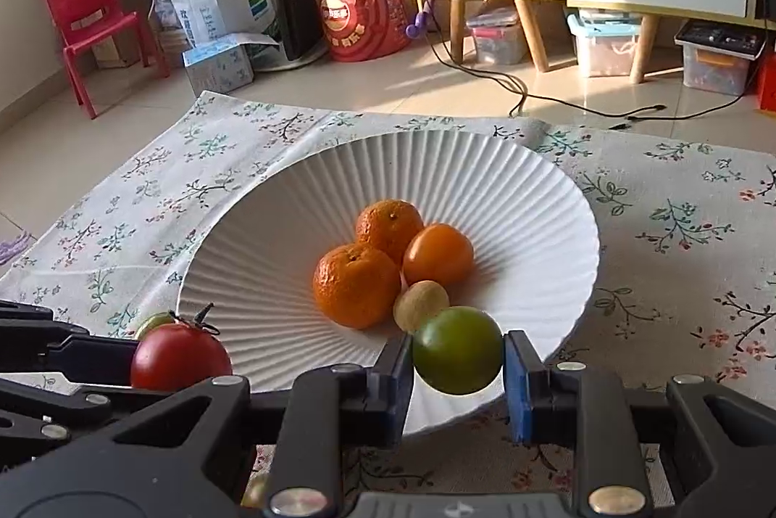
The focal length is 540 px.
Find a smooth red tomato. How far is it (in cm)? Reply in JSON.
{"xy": [177, 355], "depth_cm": 15.8}
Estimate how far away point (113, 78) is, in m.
1.82
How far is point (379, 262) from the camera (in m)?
0.25
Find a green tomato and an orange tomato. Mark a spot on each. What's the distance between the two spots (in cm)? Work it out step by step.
Green tomato: at (459, 349), depth ≈ 13.8 cm
Orange tomato: at (438, 254), depth ≈ 25.9 cm
Difference across the image ≈ 1.9 cm
Depth difference = 25.9 - 13.8 = 12.1 cm
Total distance = √(difference across the image² + depth difference²) = √(1.9² + 12.1²) = 12.2 cm
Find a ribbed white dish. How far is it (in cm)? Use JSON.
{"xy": [527, 218], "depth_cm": 27.6}
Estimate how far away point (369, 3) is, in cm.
130.8
